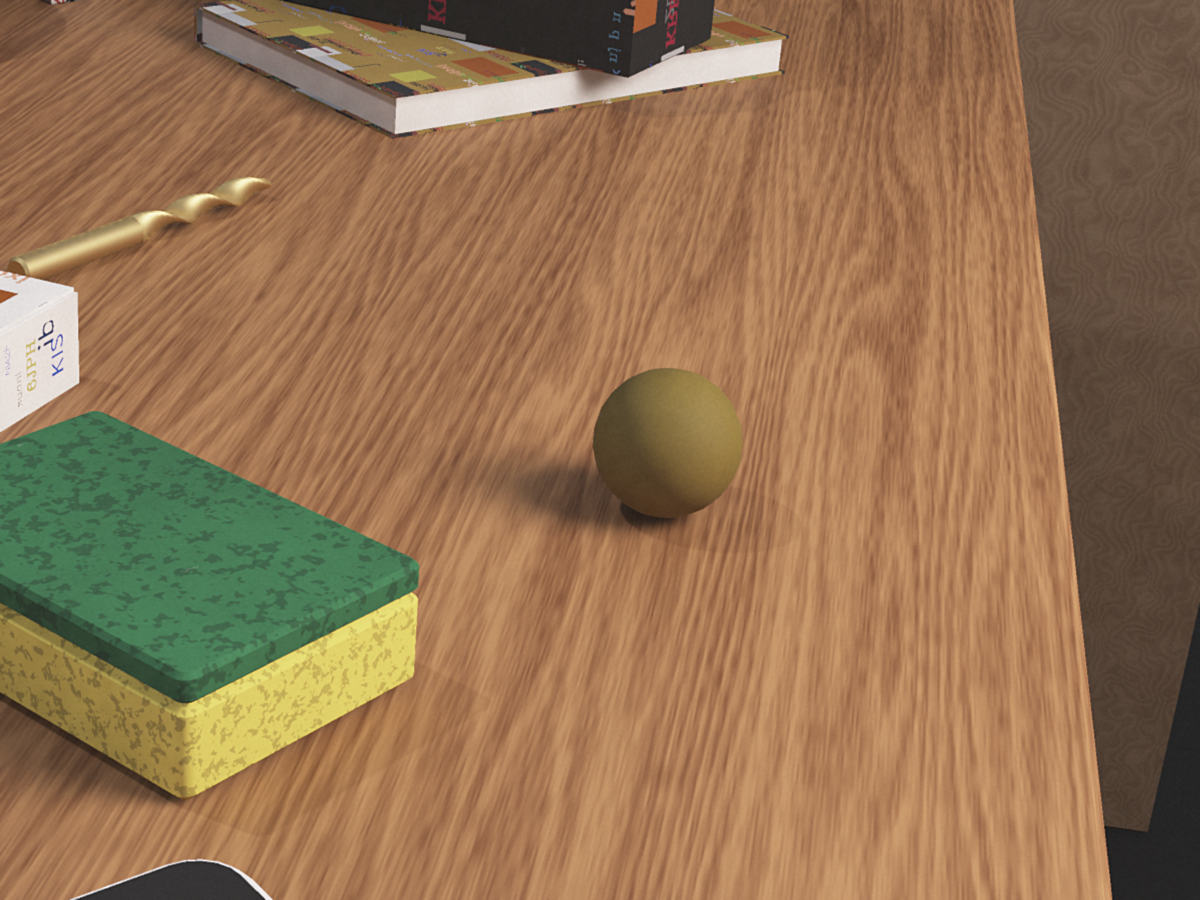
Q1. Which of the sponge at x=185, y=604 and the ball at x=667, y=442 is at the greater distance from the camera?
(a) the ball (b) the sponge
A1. (a) the ball

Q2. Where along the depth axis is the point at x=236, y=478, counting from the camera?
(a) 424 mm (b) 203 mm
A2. (a) 424 mm

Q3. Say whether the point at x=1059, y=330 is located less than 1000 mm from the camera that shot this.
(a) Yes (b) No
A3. (b) No

